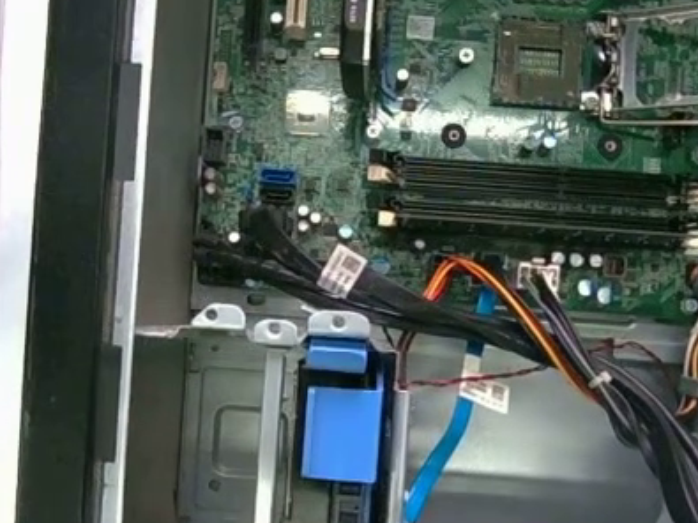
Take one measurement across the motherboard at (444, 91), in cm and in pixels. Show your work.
Real size ≈ 22.5 cm
Edges: (211, 73), (689, 110)
Size in the image = √((689 − 211)² + (110 − 73)²) = 479 px
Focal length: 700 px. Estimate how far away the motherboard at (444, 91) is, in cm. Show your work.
Distance from the camera = focal length × real size ÷ size in the image = 700 × 22.5 ÷ 479 = 32.9 cm
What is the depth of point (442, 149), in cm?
33.6
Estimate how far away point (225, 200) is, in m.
0.34
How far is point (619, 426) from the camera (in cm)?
28.0
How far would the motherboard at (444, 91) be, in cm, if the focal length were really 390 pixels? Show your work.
Distance from the camera = focal length × real size ÷ size in the image = 390 × 22.5 ÷ 479 = 18.3 cm
